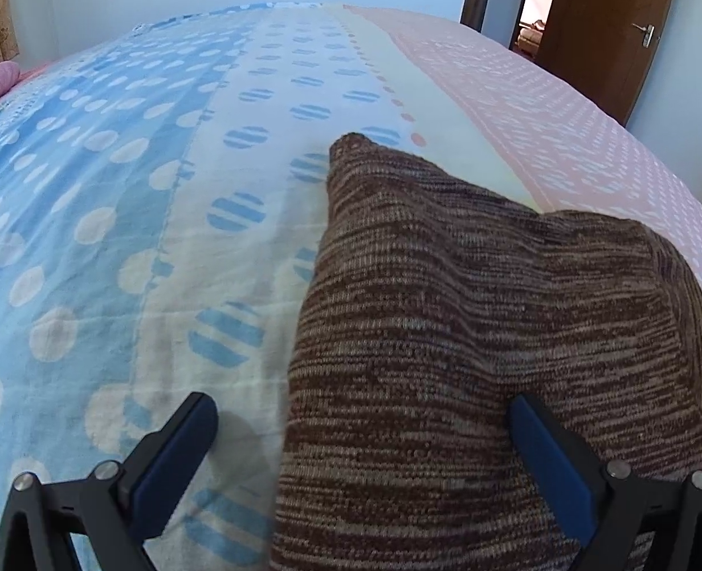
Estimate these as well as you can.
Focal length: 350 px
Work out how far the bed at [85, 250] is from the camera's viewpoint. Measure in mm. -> 145
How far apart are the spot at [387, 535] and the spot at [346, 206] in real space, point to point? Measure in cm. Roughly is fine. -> 11
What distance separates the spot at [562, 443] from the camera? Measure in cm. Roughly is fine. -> 7
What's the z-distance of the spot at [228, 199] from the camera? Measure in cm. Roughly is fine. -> 17
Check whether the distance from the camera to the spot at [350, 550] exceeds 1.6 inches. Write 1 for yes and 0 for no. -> 1
